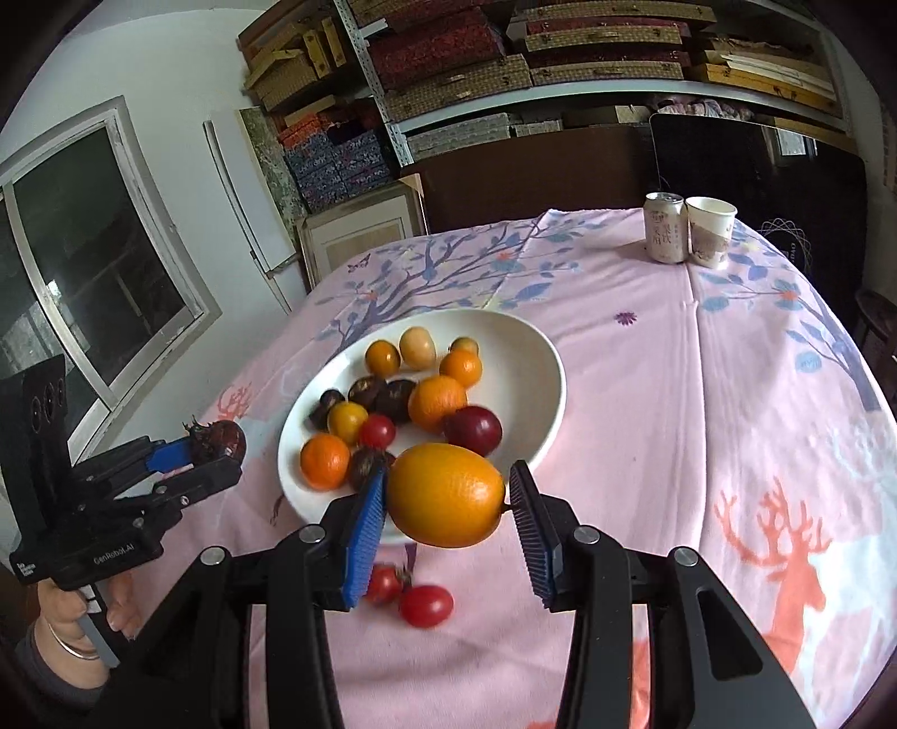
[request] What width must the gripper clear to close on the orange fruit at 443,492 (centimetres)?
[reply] about 3.8 centimetres
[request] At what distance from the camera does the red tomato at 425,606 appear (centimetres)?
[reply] about 16.5 centimetres
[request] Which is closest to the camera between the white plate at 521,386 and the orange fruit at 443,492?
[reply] the orange fruit
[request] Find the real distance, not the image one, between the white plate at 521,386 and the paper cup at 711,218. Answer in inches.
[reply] about 13.1 inches
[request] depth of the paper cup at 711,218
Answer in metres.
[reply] about 0.299 metres
